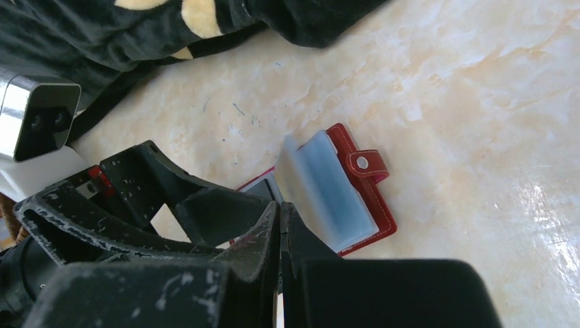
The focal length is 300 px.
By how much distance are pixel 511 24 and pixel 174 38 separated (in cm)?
28.3

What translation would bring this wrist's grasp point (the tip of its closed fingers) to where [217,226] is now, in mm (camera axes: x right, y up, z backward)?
(-54, -27, -85)

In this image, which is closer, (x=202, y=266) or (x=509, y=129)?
(x=202, y=266)

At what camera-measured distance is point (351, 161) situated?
0.703ft

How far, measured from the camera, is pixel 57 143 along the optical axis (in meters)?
0.171

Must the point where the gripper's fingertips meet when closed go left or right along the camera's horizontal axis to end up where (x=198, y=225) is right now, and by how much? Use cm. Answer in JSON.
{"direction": "left", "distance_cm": 6.8}

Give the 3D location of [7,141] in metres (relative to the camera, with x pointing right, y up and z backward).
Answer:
(-0.135, 0.012, -0.140)

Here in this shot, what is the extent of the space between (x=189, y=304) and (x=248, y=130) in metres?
0.297

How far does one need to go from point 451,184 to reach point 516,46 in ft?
0.353

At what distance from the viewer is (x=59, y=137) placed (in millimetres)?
170

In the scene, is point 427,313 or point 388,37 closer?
point 427,313

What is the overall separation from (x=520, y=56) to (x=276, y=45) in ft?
0.711

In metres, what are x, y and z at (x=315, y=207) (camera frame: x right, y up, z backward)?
(0.021, -0.035, -0.252)

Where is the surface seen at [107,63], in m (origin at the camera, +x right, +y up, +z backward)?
(-0.216, 0.120, -0.344)

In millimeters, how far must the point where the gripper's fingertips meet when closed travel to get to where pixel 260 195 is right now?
141

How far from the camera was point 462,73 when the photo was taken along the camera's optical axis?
0.223 metres

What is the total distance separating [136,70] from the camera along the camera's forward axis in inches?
15.03

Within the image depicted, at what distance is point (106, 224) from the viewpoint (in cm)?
12.8

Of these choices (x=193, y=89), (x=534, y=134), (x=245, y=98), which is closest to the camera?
(x=534, y=134)

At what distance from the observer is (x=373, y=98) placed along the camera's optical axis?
255 mm

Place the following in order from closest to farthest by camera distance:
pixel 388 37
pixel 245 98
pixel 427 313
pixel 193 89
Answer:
pixel 427 313
pixel 388 37
pixel 245 98
pixel 193 89

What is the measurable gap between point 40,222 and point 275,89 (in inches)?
9.33

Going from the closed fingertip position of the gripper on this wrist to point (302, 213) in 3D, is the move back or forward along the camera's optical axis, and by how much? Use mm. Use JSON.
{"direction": "forward", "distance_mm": 108}

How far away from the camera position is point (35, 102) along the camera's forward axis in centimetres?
14.2

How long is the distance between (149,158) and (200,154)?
0.138m

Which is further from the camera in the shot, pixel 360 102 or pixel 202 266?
pixel 360 102

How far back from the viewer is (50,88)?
0.488 ft
